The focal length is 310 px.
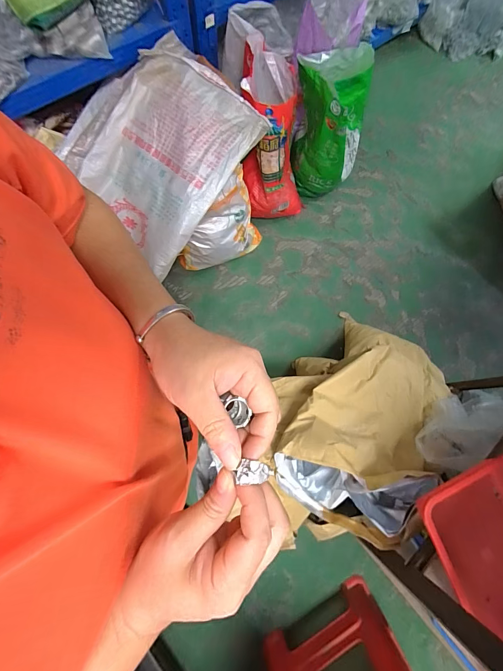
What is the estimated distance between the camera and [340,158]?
1.09 metres

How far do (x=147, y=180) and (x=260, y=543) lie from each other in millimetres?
1097

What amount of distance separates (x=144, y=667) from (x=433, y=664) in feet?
3.02

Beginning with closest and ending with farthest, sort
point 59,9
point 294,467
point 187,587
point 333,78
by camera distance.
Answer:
point 187,587
point 294,467
point 59,9
point 333,78

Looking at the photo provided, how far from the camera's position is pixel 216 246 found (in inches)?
47.81

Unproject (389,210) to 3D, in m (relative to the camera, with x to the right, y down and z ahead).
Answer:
(0.678, -0.617, 1.415)

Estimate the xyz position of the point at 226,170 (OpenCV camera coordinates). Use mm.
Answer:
(-71, -516, 935)

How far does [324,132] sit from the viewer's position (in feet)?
3.33

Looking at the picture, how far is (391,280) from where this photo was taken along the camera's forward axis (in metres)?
1.35

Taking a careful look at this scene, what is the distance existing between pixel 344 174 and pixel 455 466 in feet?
3.65

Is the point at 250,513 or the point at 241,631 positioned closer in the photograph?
the point at 250,513

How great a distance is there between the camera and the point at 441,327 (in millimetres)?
1299

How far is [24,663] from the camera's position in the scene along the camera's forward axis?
16.7 cm

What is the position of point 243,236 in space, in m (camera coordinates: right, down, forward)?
(-0.024, -0.416, 1.260)

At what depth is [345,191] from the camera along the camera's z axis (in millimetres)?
1445

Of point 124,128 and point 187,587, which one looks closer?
point 187,587

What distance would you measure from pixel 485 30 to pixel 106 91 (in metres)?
1.86

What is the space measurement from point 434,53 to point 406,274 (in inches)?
50.63

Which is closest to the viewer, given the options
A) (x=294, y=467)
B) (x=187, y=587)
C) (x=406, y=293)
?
(x=187, y=587)

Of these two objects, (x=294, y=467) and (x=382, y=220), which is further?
(x=382, y=220)

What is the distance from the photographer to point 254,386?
217 mm

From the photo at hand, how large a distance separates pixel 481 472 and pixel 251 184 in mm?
1166

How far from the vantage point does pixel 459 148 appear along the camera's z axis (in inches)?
56.53
